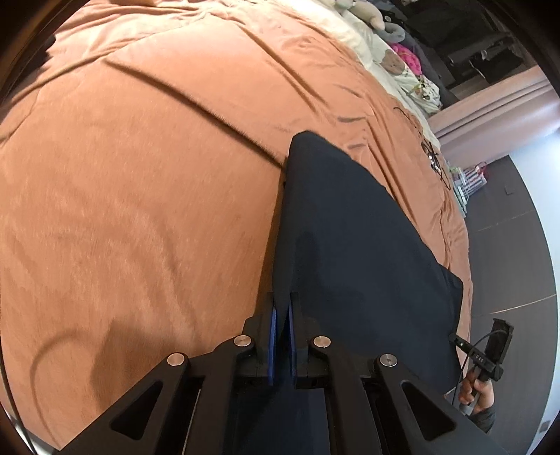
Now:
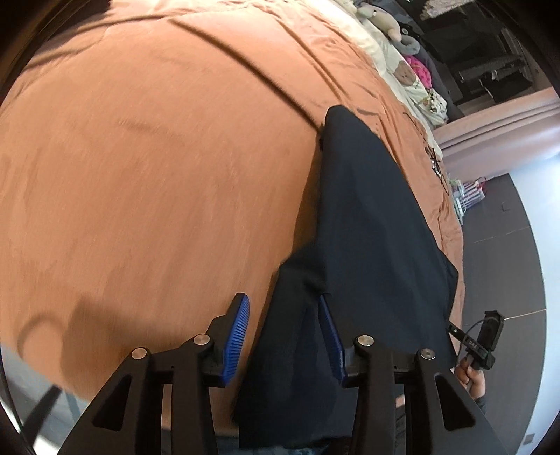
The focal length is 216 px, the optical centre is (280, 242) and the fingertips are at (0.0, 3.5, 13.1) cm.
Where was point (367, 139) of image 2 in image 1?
[340, 166]
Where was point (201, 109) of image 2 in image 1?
[128, 185]
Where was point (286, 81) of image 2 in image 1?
[241, 107]
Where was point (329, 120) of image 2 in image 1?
[293, 153]
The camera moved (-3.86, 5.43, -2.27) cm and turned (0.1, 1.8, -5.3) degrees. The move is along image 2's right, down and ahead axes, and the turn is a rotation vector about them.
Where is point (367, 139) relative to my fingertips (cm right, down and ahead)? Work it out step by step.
In image 1: (340, 166)
Lens distortion: too large to triangulate
Estimated depth ≈ 19.8 cm
Right of the camera ≈ 9.3 cm
Down from the camera ≈ -11.0 cm
From the fingertips = (right, down, depth) - fingertips = (9.3, -11.0, 19.8) - (0.0, 3.5, 13.1) = (9.3, -14.5, 6.7) cm
Between the fingers? no
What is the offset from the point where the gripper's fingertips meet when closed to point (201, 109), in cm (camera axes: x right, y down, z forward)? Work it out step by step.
In image 1: (128, 185)
Lens distortion: too large to triangulate
Estimated depth ≈ 12.8 cm
Right of the camera ≈ -5.7 cm
Down from the camera ≈ -9.7 cm
From the fingertips = (right, down, depth) - fingertips = (-5.7, -9.7, 12.8) - (0.0, 3.5, 13.1) = (-5.7, -13.2, -0.3) cm
Between the fingers? no
